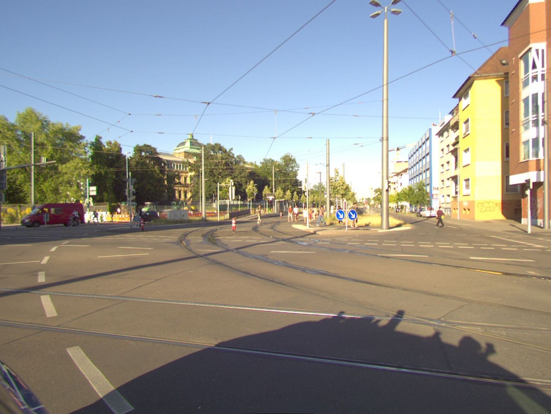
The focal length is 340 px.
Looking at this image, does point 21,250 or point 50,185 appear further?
point 50,185

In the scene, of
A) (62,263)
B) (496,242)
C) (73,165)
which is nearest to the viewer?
(62,263)

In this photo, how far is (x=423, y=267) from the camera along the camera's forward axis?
8198 mm

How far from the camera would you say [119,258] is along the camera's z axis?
10.8m

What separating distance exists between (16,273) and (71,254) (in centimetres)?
340

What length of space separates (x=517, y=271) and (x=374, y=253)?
3998 millimetres

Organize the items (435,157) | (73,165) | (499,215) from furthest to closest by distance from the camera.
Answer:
(435,157), (73,165), (499,215)

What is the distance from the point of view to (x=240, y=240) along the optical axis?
16380 millimetres

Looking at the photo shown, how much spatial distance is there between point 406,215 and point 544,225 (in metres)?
51.7

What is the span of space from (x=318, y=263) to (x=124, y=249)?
311 inches

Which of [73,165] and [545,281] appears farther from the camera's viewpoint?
[73,165]

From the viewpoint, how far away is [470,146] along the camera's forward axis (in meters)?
37.3

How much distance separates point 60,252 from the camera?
41.7 ft

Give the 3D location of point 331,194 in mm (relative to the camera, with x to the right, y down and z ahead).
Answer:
(7328, -1541, 44198)

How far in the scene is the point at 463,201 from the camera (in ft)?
131

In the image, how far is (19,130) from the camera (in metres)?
69.9

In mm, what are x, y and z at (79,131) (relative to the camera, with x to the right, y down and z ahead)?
(-41991, -15743, 74588)

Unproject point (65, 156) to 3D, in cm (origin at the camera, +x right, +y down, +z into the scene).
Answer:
(-4274, -1005, 7095)

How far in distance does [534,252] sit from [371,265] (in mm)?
6276

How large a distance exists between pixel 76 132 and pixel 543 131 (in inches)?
3158

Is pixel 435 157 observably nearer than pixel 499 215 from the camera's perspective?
No

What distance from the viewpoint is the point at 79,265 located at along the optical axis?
31.7 ft

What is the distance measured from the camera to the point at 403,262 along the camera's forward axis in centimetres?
901
